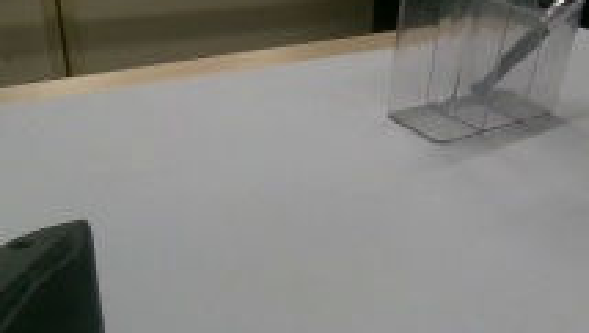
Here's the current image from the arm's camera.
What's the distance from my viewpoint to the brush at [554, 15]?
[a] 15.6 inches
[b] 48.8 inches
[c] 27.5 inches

[a] 15.6 inches

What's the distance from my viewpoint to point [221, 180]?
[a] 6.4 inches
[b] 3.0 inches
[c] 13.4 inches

[c] 13.4 inches

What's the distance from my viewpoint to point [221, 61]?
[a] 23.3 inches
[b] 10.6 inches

[a] 23.3 inches

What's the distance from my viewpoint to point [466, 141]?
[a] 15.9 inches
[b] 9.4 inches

[a] 15.9 inches

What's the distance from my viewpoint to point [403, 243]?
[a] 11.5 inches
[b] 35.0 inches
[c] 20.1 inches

[a] 11.5 inches

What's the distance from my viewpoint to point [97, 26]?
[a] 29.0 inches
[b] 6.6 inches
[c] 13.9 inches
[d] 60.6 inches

[d] 60.6 inches

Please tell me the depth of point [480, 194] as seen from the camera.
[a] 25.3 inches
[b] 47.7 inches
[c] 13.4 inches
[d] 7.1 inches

[c] 13.4 inches

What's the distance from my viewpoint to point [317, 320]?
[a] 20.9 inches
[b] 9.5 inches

[b] 9.5 inches

